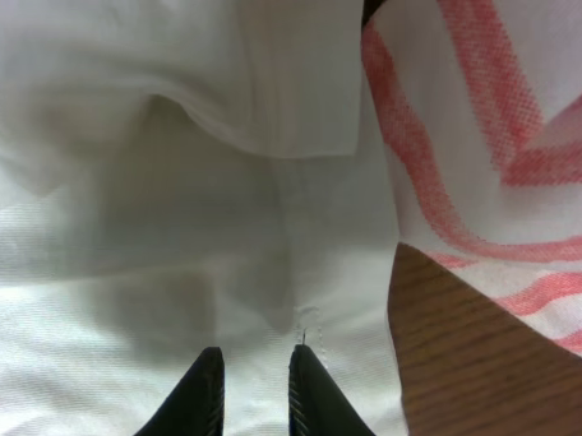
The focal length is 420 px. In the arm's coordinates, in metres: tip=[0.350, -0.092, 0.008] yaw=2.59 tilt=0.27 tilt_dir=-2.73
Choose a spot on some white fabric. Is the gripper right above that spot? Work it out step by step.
White fabric: pixel (106, 227)
Going straight down, the gripper lands at: (248, 347)
Gap right in the image ~ -0.034 m
Gap up in the image ~ 0.033 m
Image right, in the arm's axes = (cos(yaw), sin(yaw)) = (cos(2.59), sin(2.59)) = (-0.852, 0.524)
Image up, in the arm's axes = (-sin(yaw), cos(yaw)) = (-0.524, -0.852)
Move = gap right * image right + gap up * image up = -0.034 * (-0.852, 0.524) + 0.033 * (-0.524, -0.852) = (0.012, -0.046) m
Goal = tip + move = (0.350, -0.092) + (0.012, -0.046) = (0.362, -0.138) m
Length of the move = sqrt(0.012**2 + (-0.046)**2) = 0.048 m
Lined up (within 0.02 m)? 0.048 >= 0.02, so no
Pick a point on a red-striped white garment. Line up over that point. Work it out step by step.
Red-striped white garment: pixel (521, 84)
Going straight down, the gripper lands at: (248, 347)
Gap right in the image ~ 0.039 m
Gap up in the image ~ 0.062 m
Image right, in the arm's axes = (cos(yaw), sin(yaw)) = (cos(2.59), sin(2.59)) = (-0.852, 0.524)
Image up, in the arm's axes = (-sin(yaw), cos(yaw)) = (-0.524, -0.852)
Move = gap right * image right + gap up * image up = 0.039 * (-0.852, 0.524) + 0.062 * (-0.524, -0.852) = (-0.066, -0.032) m
Goal = tip + move = (0.350, -0.092) + (-0.066, -0.032) = (0.284, -0.124) m
Length of the move = sqrt((-0.066)**2 + (-0.032)**2) = 0.073 m
Lined up already (within 0.02 m)? 0.073 >= 0.02, so no
